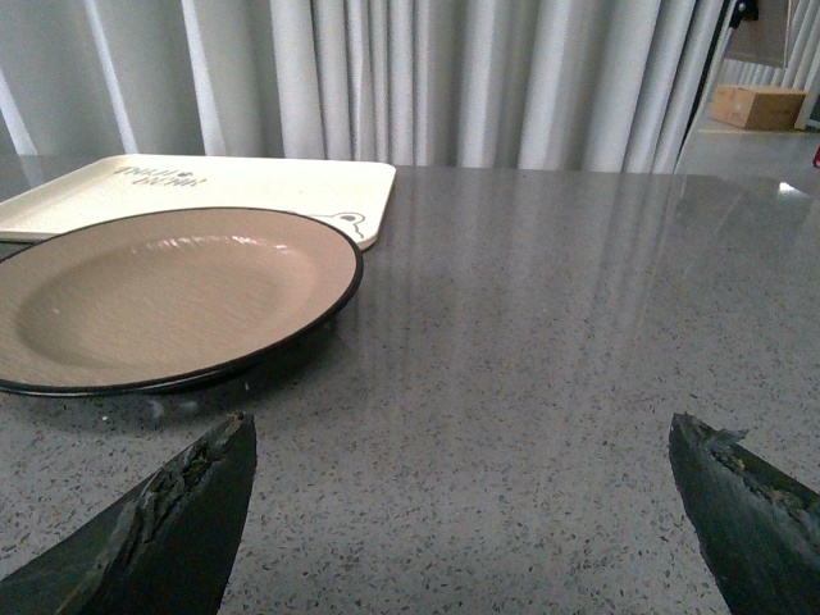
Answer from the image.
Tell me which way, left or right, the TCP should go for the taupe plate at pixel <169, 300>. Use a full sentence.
Relative to the end effector, the taupe plate at pixel <169, 300> falls on the left.

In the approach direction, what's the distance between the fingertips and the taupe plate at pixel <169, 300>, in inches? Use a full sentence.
Along where the gripper points, the separation between its tips and the taupe plate at pixel <169, 300> is 8.6 inches.

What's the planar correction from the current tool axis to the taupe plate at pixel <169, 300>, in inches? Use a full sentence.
Aligning the claw with the taupe plate at pixel <169, 300> in the end effector's frame takes 6.6 inches left and 3.6 inches down.

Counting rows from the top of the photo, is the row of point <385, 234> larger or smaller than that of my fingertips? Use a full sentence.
The row number is smaller for point <385, 234>.

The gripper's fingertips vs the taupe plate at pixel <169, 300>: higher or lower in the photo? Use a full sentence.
In the photo, the gripper's fingertips appear lower than the taupe plate at pixel <169, 300>.

